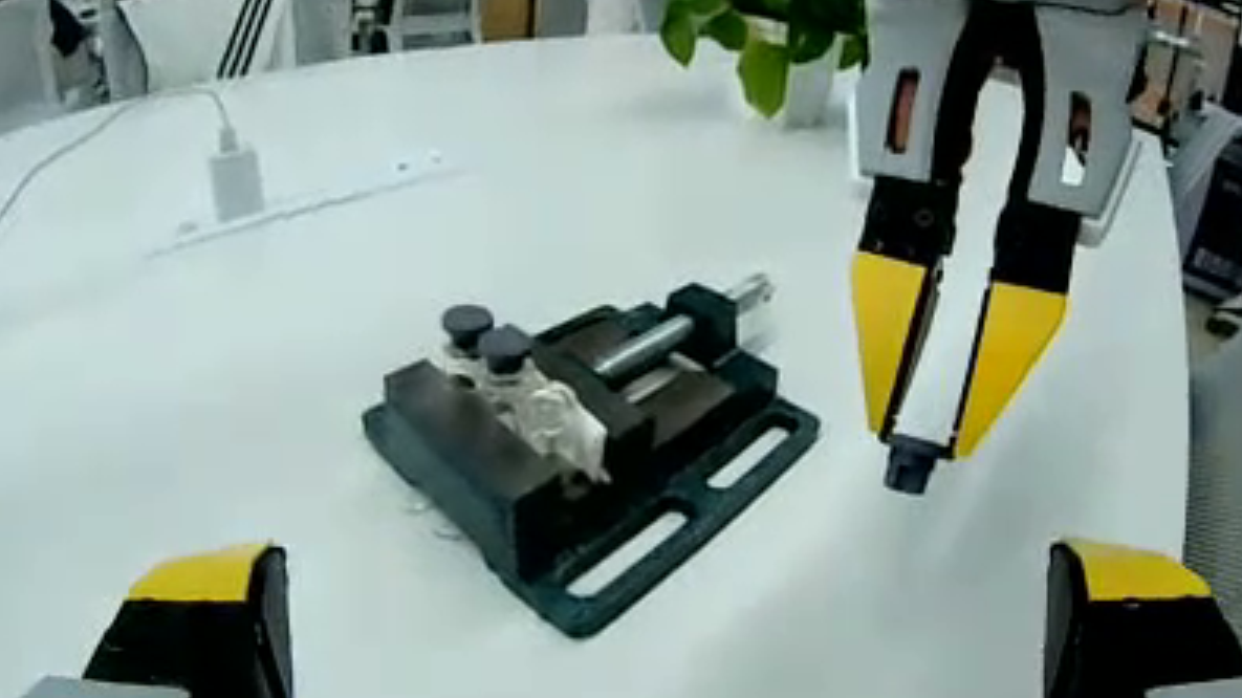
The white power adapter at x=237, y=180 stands 52 mm high.
